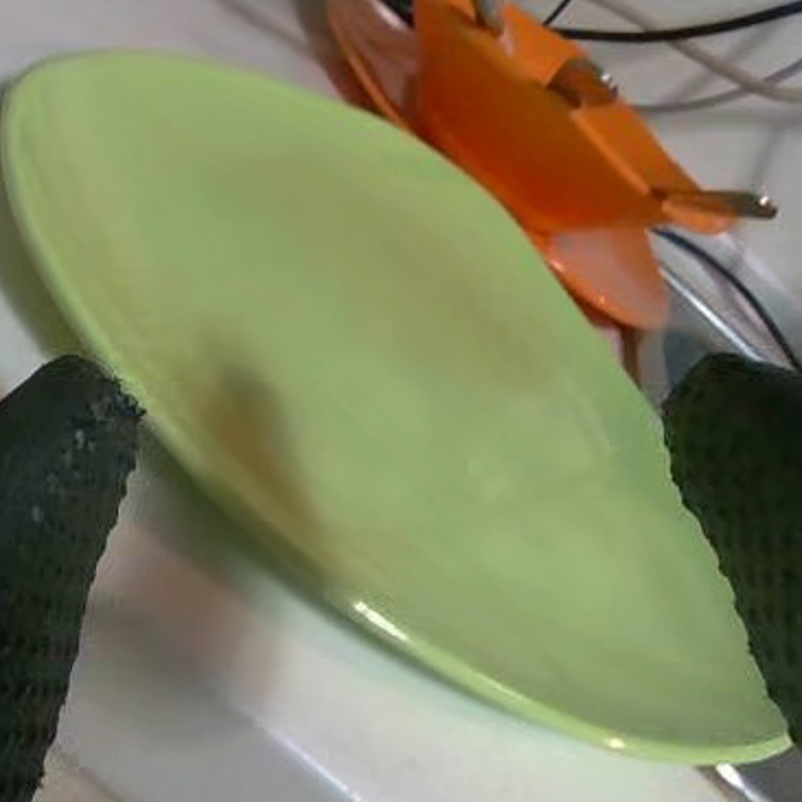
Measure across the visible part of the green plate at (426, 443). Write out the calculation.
Physical span ≈ 21.1 cm
Opposite edges: (120, 55), (676, 760)
Span in the image = sqrt((676 - 120)^2 + (760 - 55)^2) = 898 px
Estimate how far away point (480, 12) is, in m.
0.338
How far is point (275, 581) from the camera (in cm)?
16.7
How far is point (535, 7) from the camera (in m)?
0.581
